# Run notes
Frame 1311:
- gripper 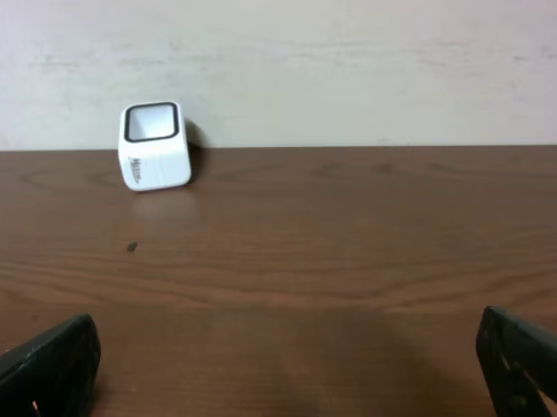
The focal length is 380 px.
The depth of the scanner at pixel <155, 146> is 475 millimeters.
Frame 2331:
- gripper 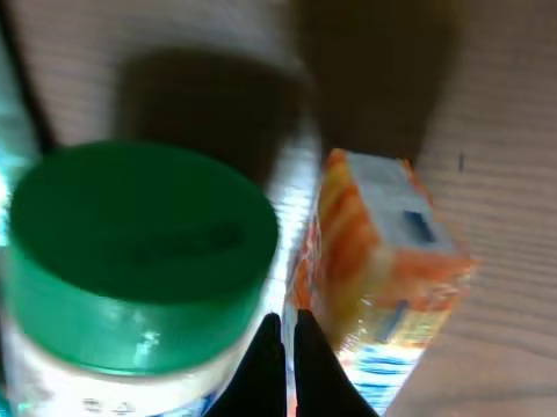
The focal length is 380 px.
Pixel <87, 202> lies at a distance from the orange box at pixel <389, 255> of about 67 millimeters.
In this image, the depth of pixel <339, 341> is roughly 86 millimeters.
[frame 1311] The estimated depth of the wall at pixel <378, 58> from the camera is 515 millimeters.
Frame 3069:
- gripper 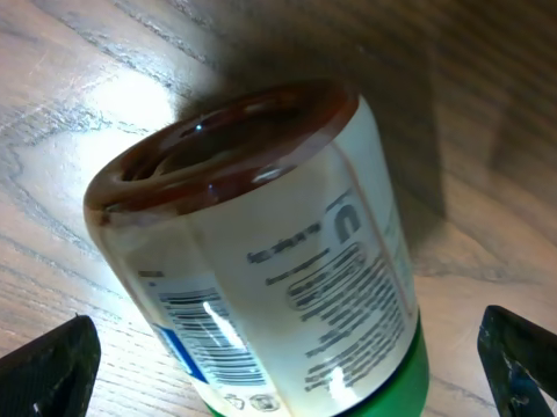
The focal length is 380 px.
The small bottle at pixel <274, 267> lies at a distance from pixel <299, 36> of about 69 millimeters.
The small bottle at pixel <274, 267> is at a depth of 72 millimeters.
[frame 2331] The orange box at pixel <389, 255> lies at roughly 76 millimeters from the camera.
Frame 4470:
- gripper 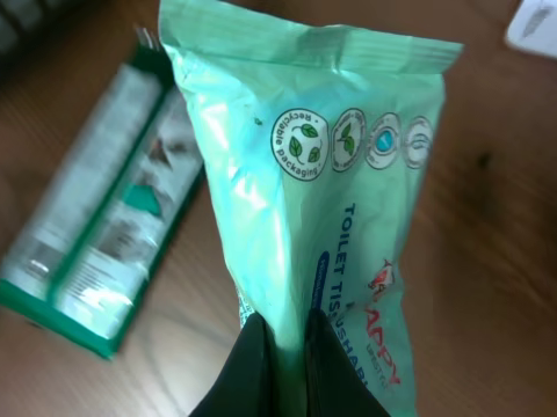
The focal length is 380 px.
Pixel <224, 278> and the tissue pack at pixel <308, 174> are 260 millimeters apart.
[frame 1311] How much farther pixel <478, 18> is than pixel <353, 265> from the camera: 120 millimeters.
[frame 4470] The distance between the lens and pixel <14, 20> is 378 millimeters.
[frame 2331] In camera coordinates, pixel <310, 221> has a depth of 133 millimeters.
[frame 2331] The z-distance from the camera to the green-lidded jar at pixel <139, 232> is 83 millimeters.
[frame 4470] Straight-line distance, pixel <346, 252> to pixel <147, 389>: 280 millimeters.
